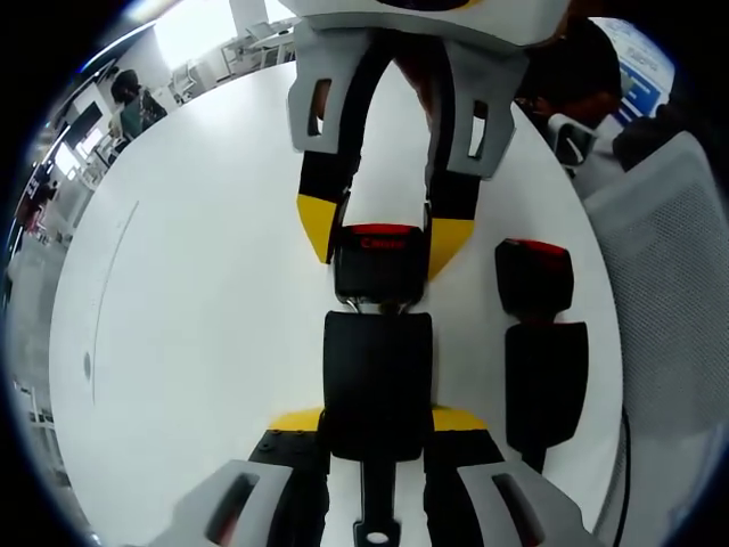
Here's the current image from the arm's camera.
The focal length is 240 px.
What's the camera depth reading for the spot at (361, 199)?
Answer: 17.1 cm
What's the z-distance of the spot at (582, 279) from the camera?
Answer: 14.4 cm
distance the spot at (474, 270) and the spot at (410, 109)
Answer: 21.0 cm
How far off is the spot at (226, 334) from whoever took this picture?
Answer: 14.0 cm
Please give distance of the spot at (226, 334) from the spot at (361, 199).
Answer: 13.7 cm
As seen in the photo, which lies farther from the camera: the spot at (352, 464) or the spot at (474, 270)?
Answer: the spot at (474, 270)
